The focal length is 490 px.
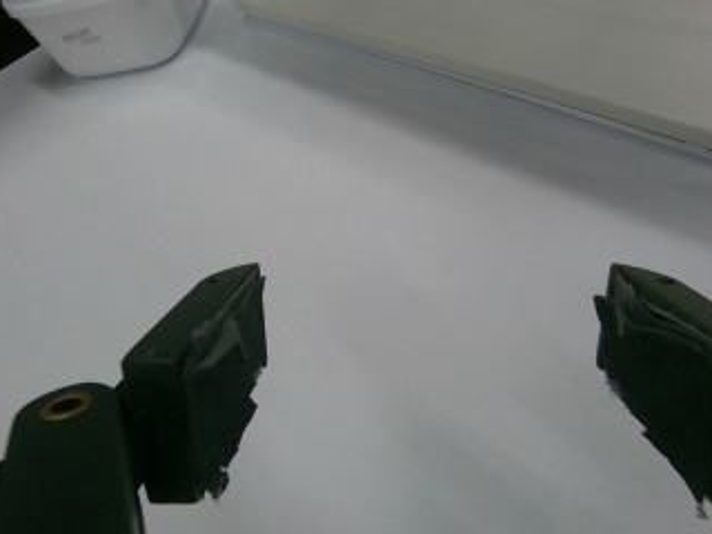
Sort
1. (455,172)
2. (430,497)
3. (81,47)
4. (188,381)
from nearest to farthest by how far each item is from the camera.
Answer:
(188,381) → (430,497) → (455,172) → (81,47)

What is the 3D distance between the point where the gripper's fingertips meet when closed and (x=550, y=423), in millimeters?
94

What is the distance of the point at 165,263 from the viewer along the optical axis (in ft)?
0.86

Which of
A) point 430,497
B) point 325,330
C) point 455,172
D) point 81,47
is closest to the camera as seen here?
point 430,497

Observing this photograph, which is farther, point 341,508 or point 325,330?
point 325,330

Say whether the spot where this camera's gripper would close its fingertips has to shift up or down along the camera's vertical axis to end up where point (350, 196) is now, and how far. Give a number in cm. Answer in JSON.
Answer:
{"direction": "up", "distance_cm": 4.3}

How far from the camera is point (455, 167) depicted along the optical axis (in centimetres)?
24.7

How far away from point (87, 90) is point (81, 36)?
3.9 centimetres

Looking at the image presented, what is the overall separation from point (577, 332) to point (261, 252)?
0.15m

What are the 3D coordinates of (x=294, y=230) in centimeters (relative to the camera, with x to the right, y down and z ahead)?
(-3.1, -1.9, 25.3)

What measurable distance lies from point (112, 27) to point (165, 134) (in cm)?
9.8

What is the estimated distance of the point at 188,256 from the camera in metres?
0.26

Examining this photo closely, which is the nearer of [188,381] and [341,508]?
[188,381]

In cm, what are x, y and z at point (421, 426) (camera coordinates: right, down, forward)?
(2.5, 6.0, 18.2)

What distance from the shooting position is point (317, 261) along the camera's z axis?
238 millimetres

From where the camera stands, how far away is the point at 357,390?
7.75 inches

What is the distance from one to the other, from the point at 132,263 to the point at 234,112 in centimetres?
11.9

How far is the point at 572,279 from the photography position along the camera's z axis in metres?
0.20

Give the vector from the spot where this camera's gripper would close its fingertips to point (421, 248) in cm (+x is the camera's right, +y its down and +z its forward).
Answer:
(1.4, -1.5, 11.4)

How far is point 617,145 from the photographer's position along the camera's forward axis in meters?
0.23

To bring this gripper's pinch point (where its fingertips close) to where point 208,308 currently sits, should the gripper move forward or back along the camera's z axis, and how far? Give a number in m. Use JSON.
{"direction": "back", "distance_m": 0.029}

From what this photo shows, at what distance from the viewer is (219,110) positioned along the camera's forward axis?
12.85 inches

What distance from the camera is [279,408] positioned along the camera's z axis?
20.2cm

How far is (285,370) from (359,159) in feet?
0.41

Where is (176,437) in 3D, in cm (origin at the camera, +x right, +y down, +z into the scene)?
(-2.5, 2.4, 7.0)

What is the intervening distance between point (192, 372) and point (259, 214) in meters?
0.20

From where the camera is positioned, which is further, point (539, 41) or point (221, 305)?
point (539, 41)
